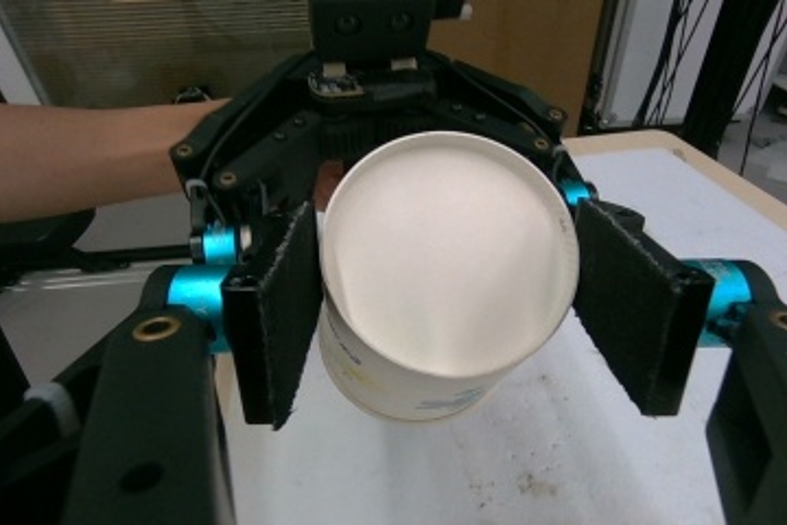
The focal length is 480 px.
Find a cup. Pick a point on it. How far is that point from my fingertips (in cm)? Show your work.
Where the fingertips would meet: at (445, 289), depth ≈ 11.2 cm
Cup: at (449, 248), depth ≈ 10.0 cm
Ahead = object depth − fingertip depth = 10.0 − 11.2 = -1.2 cm
Right of the fingertips ≈ 0.0 cm
Down from the fingertips ≈ -0.9 cm
Straight-line distance = √(ahead² + right² + down²) = √((-1.2)² + 0.0² + (-0.9)²) = 1.5 cm
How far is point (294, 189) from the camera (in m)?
0.163
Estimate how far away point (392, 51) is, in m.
0.173
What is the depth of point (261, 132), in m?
0.168
